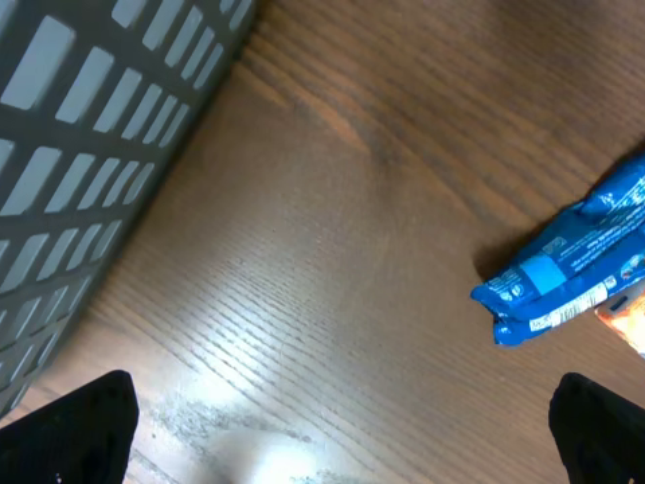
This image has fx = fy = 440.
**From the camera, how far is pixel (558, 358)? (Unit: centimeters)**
27.9 centimeters

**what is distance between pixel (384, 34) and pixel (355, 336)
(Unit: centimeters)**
19.6 centimeters

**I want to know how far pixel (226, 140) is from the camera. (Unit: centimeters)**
28.6 centimeters

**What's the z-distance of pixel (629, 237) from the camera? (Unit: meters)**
0.248 meters

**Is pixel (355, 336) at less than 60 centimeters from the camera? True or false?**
true

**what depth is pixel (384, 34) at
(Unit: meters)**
0.274 meters

